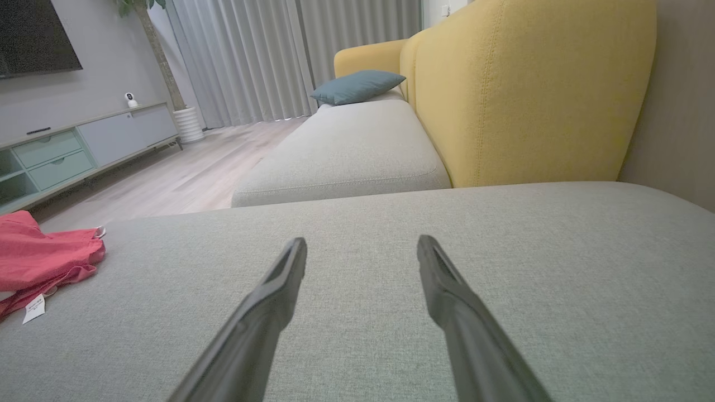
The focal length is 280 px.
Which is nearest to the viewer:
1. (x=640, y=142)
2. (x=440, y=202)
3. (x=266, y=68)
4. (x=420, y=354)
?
(x=420, y=354)

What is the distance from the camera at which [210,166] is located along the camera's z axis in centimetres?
218.1

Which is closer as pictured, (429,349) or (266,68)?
(429,349)

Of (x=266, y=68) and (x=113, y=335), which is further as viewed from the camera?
(x=266, y=68)

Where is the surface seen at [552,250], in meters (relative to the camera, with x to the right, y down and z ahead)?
(0.202, 0.028, 0.283)

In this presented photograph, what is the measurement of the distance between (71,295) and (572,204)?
2.185ft

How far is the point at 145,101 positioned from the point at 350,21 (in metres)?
2.434

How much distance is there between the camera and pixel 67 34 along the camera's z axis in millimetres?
2086

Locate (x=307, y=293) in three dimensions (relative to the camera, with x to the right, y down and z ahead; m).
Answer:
(-0.051, 0.070, 0.275)

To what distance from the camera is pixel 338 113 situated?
1333mm

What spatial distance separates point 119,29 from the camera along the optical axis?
8.410 feet

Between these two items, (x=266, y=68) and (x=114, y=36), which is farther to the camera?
(x=266, y=68)

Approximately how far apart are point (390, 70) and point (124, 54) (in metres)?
2.643

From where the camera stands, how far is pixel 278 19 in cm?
316.0

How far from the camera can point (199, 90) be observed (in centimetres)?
361.9

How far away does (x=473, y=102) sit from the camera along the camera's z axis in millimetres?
517

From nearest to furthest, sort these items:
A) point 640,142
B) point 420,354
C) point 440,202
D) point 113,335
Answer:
point 420,354
point 113,335
point 440,202
point 640,142

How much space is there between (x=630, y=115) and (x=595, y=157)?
8.5 centimetres

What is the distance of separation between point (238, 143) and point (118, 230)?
2.556m

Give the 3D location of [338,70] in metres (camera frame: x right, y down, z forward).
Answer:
(-0.188, -1.492, 2.656)

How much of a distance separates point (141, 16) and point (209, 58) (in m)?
0.833

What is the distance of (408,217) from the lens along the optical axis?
377mm

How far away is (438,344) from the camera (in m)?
0.213
